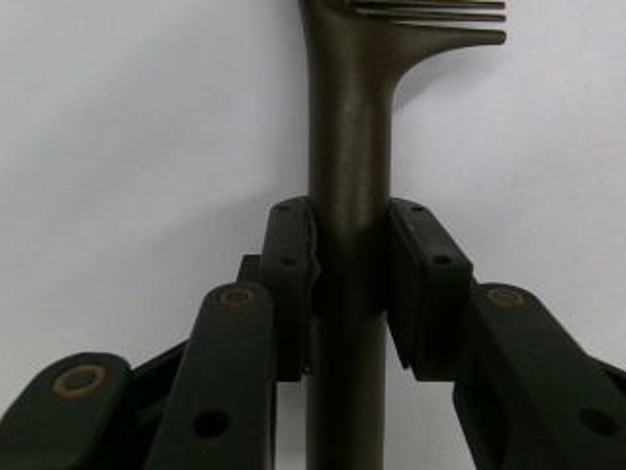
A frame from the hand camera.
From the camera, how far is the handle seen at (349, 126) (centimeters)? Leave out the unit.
8.2
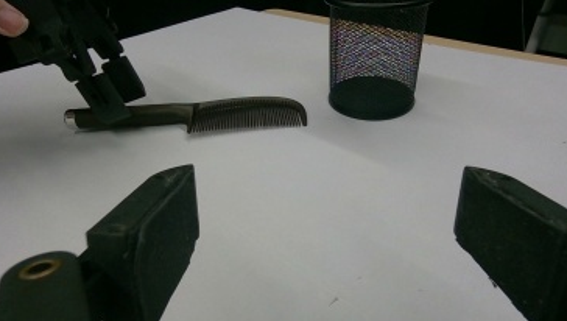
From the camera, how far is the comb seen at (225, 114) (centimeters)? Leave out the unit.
31.5
